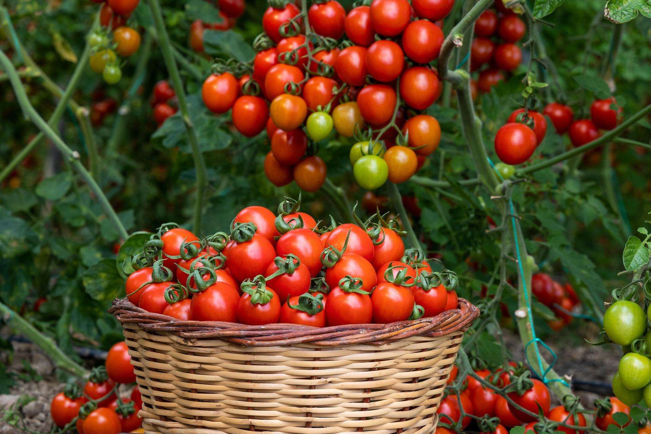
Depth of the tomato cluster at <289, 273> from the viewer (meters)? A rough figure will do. 0.77 meters
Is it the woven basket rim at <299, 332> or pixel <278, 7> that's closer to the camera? the woven basket rim at <299, 332>
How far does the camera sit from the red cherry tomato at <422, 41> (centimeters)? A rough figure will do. 87 centimeters
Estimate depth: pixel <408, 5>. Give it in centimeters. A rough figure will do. 88 centimeters
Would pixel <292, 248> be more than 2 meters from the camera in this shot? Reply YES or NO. NO
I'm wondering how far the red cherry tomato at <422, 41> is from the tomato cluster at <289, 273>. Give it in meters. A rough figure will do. 0.26 meters
